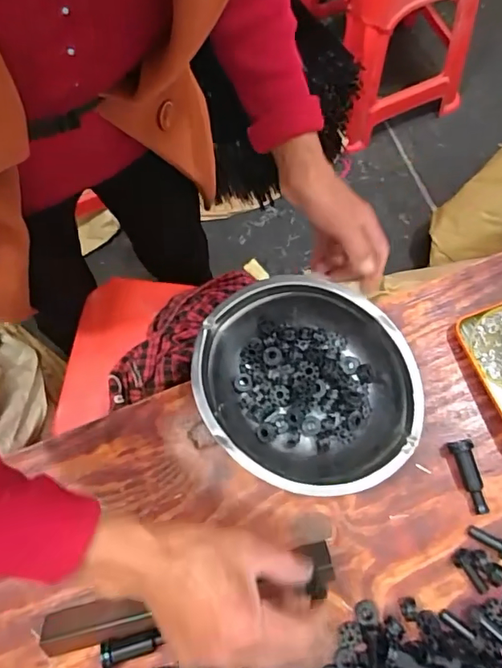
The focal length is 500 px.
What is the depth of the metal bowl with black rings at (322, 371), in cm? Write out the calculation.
Edge pixels: (191, 384), (423, 385)
True size: about 22.4 cm
Size in pixels = sqrt((423 - 191)^2 + (385 - 384)^2) = 232 px
Distance from the camera = focal length * true size / size in pixels = 500 * 22.4 / 232 = 48.3 cm
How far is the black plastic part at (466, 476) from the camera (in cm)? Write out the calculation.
Edge pixels: (456, 440), (487, 513)
True size: about 7.5 cm
Size in pixels = sqrt((487 - 456)^2 + (513 - 440)^2) = 79 px
Distance from the camera = focal length * true size / size in pixels = 500 * 7.5 / 79 = 47.5 cm
